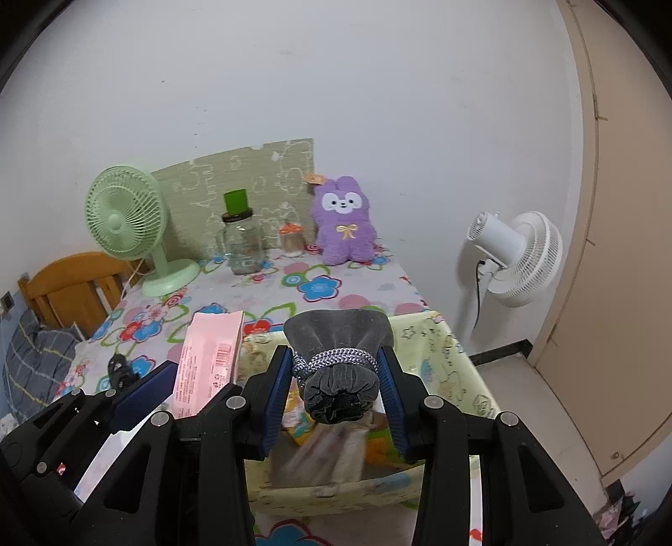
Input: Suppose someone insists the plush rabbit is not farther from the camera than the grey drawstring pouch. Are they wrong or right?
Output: wrong
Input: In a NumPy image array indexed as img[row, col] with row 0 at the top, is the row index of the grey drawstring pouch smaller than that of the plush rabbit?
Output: no
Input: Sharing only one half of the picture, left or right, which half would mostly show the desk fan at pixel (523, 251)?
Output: right
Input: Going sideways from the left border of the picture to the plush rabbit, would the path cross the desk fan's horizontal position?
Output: no
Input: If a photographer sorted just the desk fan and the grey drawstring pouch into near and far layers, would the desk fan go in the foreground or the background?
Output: the background
